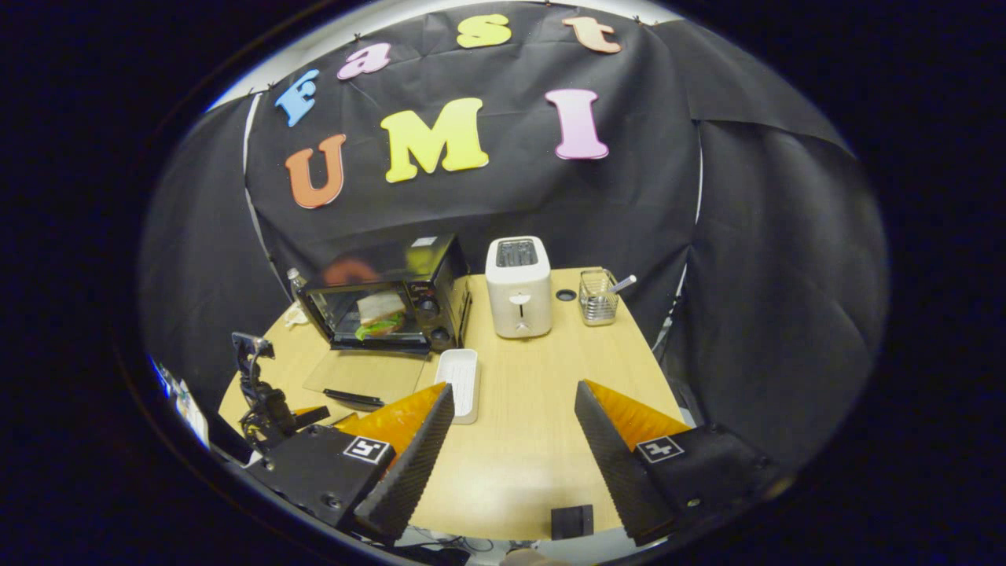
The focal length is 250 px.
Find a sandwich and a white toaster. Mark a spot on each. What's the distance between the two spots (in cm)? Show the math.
Sandwich: at (382, 307), depth ≈ 54.1 cm
White toaster: at (519, 270), depth ≈ 46.3 cm
Difference across the image ≈ 32.8 cm
Depth difference = 54.1 - 46.3 = 7.8 cm
Straight-line distance = sqrt(difference across the image^2 + depth difference^2) = sqrt(32.8^2 + 7.8^2) = 33.7 cm
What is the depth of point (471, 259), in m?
0.864
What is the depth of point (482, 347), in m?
0.519
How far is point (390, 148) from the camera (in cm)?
66.4
